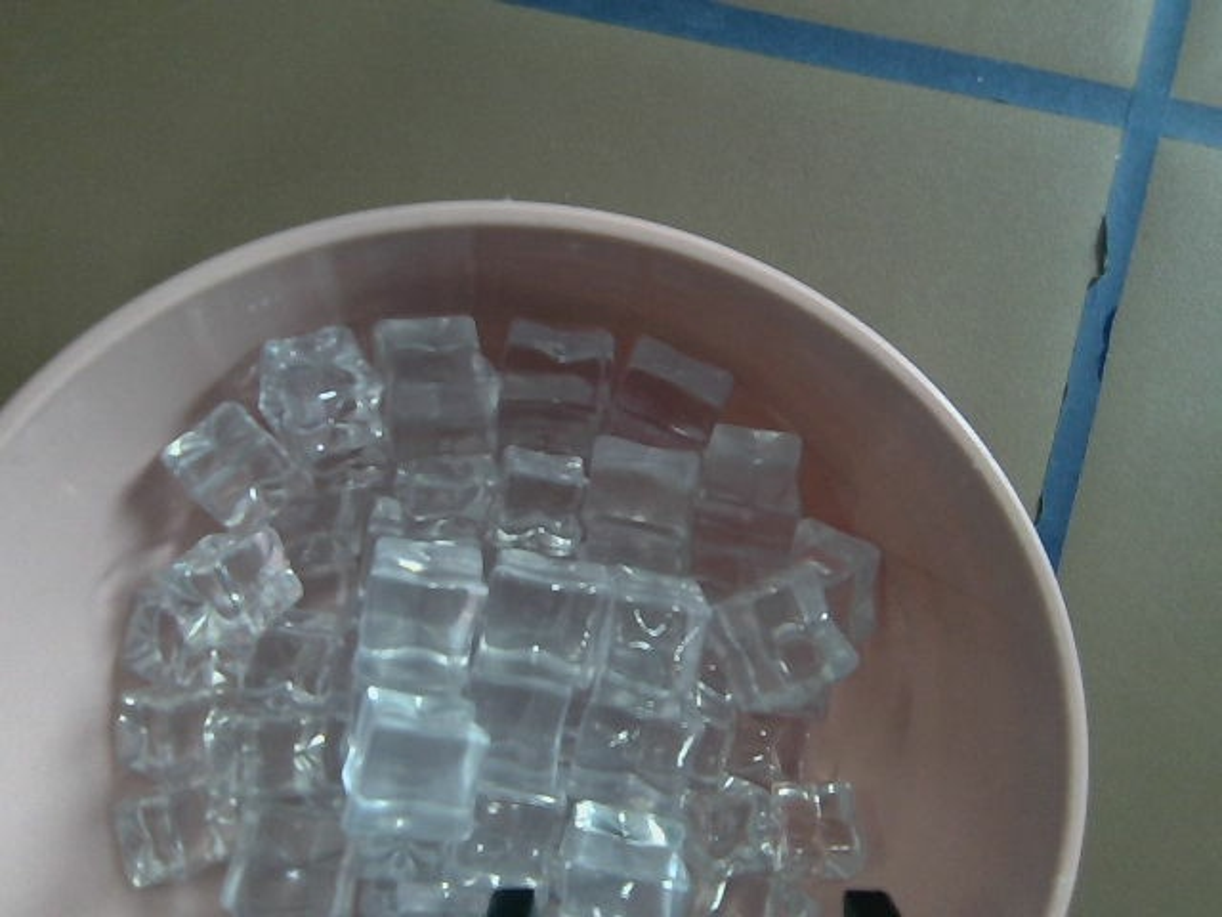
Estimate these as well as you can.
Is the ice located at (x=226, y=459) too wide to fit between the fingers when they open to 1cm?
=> yes
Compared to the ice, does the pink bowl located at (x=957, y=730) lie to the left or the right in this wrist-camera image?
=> right
